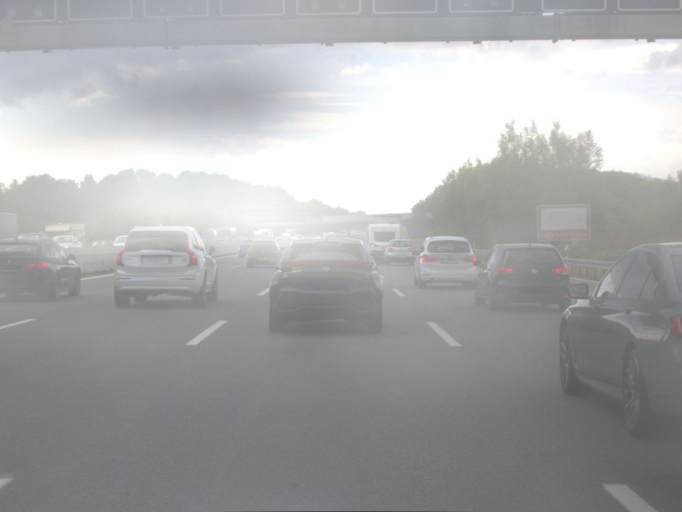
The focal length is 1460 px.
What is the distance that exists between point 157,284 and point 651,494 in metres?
21.1

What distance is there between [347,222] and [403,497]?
507 inches

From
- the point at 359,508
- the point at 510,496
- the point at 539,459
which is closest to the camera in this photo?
the point at 359,508

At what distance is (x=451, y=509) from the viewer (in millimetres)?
8417

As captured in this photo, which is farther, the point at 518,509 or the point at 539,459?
the point at 539,459

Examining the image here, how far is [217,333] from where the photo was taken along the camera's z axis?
2396 cm

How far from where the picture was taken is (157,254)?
29419 millimetres

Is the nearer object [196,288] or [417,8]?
[196,288]

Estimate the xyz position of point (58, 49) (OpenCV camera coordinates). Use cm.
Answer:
(-646, -469, 3341)

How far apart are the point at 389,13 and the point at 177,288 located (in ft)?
27.8

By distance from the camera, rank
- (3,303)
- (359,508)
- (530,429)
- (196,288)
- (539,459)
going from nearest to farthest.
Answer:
(359,508) < (539,459) < (530,429) < (196,288) < (3,303)

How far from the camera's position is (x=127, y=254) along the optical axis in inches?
1162

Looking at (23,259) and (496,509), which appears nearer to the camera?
(496,509)

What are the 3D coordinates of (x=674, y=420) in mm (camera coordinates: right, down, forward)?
(2154, 1052, 9459)

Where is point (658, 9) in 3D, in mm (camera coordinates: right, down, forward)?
(7276, -5601, 33458)

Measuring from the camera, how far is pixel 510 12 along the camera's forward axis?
33418 mm

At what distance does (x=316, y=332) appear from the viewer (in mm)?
21536

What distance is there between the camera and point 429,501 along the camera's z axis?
871 centimetres

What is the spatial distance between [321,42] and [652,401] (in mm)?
24802

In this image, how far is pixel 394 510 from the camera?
835 centimetres

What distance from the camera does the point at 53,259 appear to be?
32.0 meters

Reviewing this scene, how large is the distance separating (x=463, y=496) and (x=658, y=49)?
26651 millimetres

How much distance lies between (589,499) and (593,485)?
763 mm
